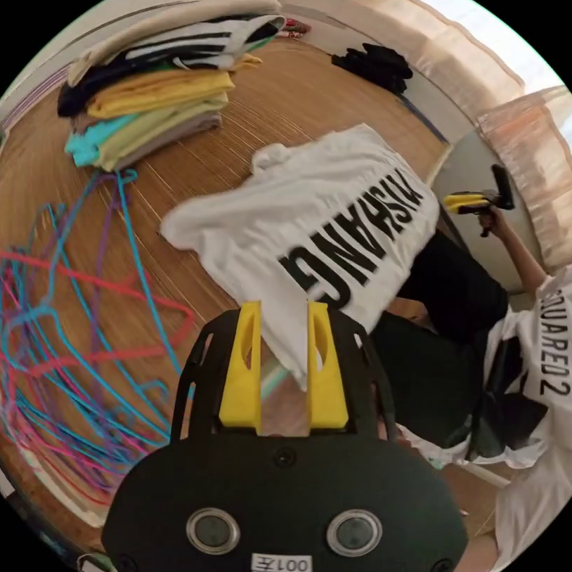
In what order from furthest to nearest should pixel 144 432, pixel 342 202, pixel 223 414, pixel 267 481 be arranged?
pixel 342 202 → pixel 144 432 → pixel 223 414 → pixel 267 481

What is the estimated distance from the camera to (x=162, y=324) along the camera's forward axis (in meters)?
0.244

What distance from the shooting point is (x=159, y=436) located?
0.656ft

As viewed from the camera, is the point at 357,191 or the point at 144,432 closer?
the point at 144,432

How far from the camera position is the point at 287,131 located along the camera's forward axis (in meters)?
0.397

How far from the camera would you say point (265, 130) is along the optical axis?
38.1 cm

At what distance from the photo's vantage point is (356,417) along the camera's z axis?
2.23 inches

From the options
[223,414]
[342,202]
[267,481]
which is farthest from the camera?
[342,202]

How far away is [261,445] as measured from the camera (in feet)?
0.146

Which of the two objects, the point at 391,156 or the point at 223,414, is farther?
the point at 391,156

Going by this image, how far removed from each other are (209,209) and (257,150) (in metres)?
0.198

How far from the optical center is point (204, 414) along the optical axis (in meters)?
0.057

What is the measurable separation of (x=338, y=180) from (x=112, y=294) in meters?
0.447

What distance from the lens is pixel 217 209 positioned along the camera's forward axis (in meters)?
0.271

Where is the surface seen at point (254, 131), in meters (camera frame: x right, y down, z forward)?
(-0.073, -0.351, 0.371)

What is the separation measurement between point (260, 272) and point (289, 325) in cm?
8.4

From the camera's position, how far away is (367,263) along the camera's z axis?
1.103 feet

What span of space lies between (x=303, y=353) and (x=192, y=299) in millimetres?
180

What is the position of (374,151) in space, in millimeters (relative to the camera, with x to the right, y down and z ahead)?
(235, -368, 434)

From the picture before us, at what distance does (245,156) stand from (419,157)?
0.681 meters

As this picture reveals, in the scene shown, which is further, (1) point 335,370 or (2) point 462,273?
(2) point 462,273

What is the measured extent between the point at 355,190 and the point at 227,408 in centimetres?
43.0

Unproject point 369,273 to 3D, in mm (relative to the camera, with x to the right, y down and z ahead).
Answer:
(149, -24, 333)
